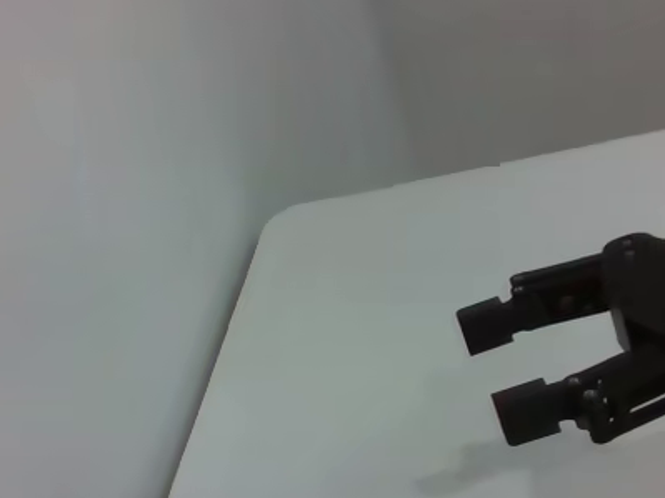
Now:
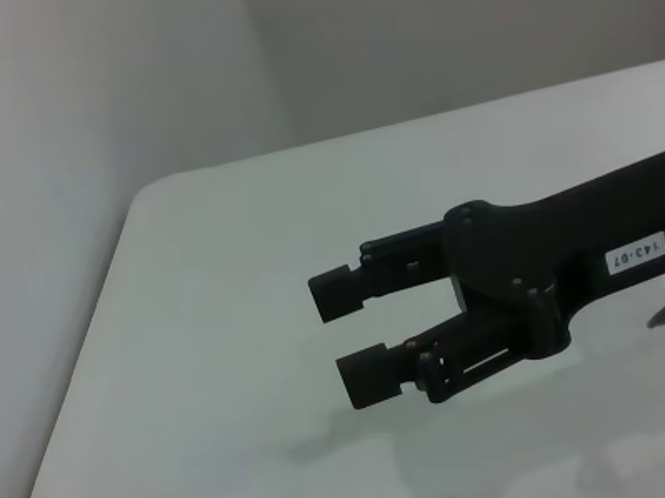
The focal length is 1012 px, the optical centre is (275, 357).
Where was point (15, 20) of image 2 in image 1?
[156, 50]
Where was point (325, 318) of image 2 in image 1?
[472, 351]
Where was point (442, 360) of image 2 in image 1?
[606, 399]
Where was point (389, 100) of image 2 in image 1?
[509, 138]
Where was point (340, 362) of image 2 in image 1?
[496, 396]
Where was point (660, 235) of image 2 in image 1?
out of view
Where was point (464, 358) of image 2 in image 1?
[630, 398]
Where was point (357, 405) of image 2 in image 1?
[512, 441]
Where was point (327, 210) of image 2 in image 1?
[456, 244]
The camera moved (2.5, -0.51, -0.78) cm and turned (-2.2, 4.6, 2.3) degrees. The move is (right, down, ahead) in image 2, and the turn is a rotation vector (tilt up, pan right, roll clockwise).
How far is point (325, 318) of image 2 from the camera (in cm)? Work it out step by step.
Match in image 1: (472, 351)
Lens distortion: small
With the camera's turn undone = (472, 351) rotated by (2.2, -4.6, -2.3) degrees = (388, 306)
Shift in x = 388 - 325 = 63 px
Pixels from centre = 388 - 275 = 113 px
Depth = (focal length · move right - pixels from centre · move ahead) / shift = (1012 · 2.5 - 113 · (-0.78)) / 63 = (2530 - (-88.14)) / 63 = 2618.14 / 63 = 41.6 cm
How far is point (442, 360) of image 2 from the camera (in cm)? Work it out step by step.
Match in image 1: (606, 399)
Lens distortion: small
With the camera's turn undone = (606, 399) rotated by (2.2, -4.6, -2.3) degrees = (519, 348)
Shift in x = 519 - 442 = 77 px
Pixels from centre = 519 - 275 = 244 px
Depth = (focal length · move right - pixels from centre · move ahead) / shift = (1012 · 2.5 - 244 · (-0.78)) / 77 = (2530 - (-190.32)) / 77 = 2720.32 / 77 = 35.3 cm
